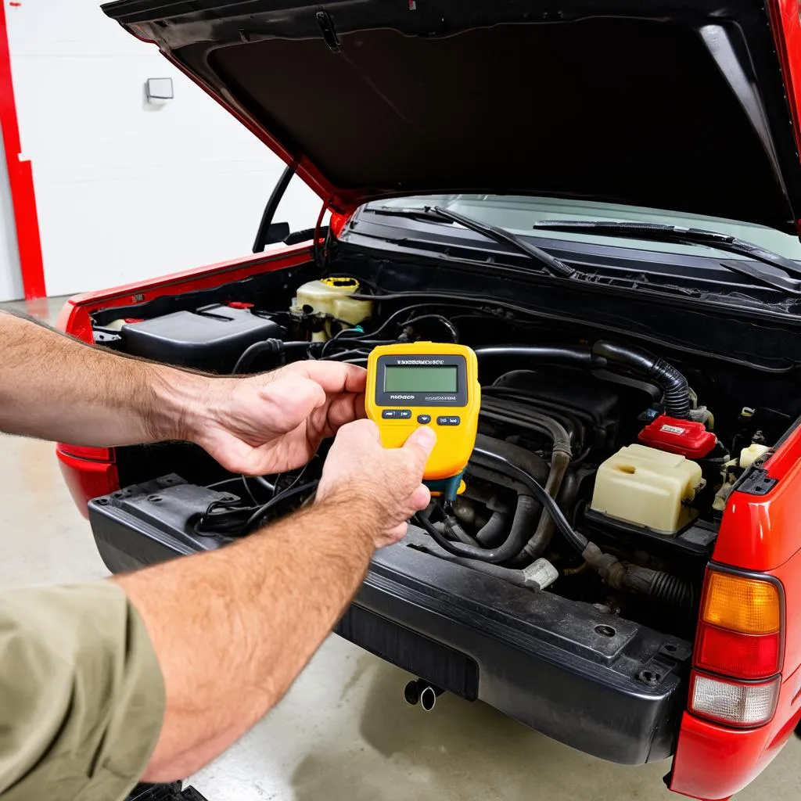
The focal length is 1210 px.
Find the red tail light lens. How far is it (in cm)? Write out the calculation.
Location: (738, 649)
Opposite edges: (731, 725), (744, 574)
Size in pixels = sqrt((744 - 731)^2 + (725 - 574)^2) = 152 px
Physical size ≈ 31.7 cm
Depth = focal length * physical size / size in pixels = 1210 * 31.7 / 152 = 252.3 cm
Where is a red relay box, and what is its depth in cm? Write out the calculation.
Location: (678, 436)
Opposite edges: (641, 430), (715, 443)
Size in pixels = sqrt((715 - 641)^2 + (443 - 430)^2) = 75 px
Physical size ≈ 18.7 cm
Depth = focal length * physical size / size in pixels = 1210 * 18.7 / 75 = 301.7 cm
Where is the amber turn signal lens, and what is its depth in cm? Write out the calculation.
Location: (741, 604)
Opposite edges: (705, 593), (781, 616)
Size in pixels = sqrt((781 - 705)^2 + (616 - 593)^2) = 79 px
Physical size ≈ 16.5 cm
Depth = focal length * physical size / size in pixels = 1210 * 16.5 / 79 = 252.7 cm
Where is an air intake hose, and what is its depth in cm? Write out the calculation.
Location: (651, 373)
Opposite edges: (599, 339), (690, 404)
Size in pixels = sqrt((690 - 599)^2 + (404 - 339)^2) = 112 px
Physical size ≈ 29.3 cm
Depth = focal length * physical size / size in pixels = 1210 * 29.3 / 112 = 316.5 cm
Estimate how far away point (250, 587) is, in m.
1.999
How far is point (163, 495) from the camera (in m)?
3.359
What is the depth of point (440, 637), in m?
2.803
